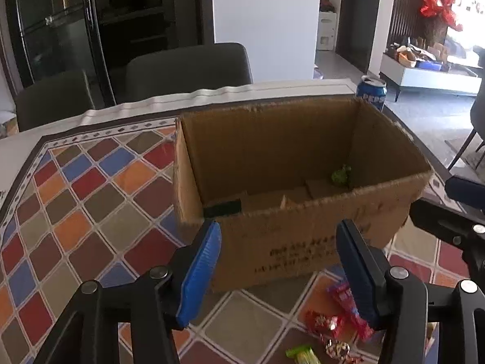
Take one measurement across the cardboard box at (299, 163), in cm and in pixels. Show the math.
Real size ≈ 19.6 cm
Edge pixels: (291, 100), (315, 270)
Size in the image = √((315 - 291)² + (270 - 100)²) = 172 px
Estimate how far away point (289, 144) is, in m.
0.321
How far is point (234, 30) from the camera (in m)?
1.225
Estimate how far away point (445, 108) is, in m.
2.246
